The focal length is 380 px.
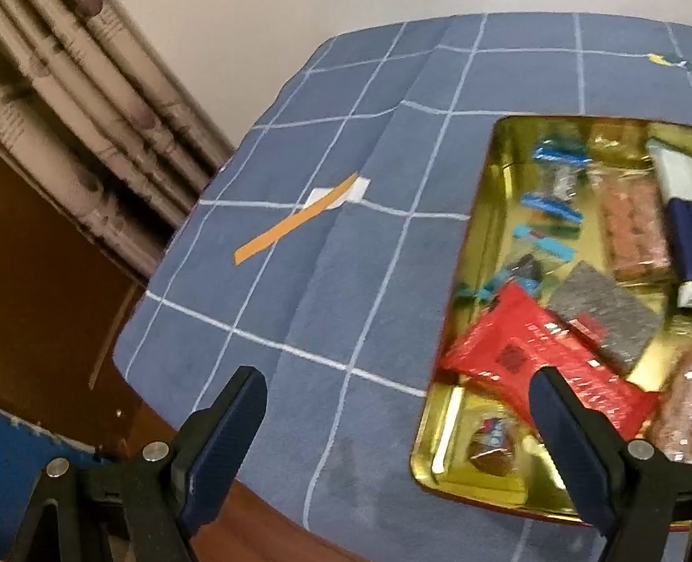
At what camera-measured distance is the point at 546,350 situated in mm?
181

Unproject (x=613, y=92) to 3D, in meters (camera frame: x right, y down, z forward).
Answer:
(0.259, -0.188, 0.277)

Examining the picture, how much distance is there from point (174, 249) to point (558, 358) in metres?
0.430

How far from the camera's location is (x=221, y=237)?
412mm

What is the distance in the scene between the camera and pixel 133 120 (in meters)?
0.835

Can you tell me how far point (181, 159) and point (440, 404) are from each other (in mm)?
1026

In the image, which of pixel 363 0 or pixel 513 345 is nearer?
pixel 513 345

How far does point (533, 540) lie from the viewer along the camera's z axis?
156 mm

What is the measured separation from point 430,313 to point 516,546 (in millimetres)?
162

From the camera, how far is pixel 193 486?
6.6 cm

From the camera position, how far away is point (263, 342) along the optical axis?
31.1cm

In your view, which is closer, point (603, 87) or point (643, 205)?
point (643, 205)

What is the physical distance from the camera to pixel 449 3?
0.455m

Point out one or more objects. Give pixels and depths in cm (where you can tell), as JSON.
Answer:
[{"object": "gold tin tray", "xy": [471, 245], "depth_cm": 21.6}, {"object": "red packet", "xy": [531, 362]}, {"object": "curtain", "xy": [57, 50]}, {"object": "grey packet", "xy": [606, 309], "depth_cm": 17.5}]

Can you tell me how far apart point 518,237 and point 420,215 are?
9.3 cm

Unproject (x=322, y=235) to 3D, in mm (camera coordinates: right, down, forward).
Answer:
(-21, -40, 343)

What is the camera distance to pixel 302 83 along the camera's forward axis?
533mm
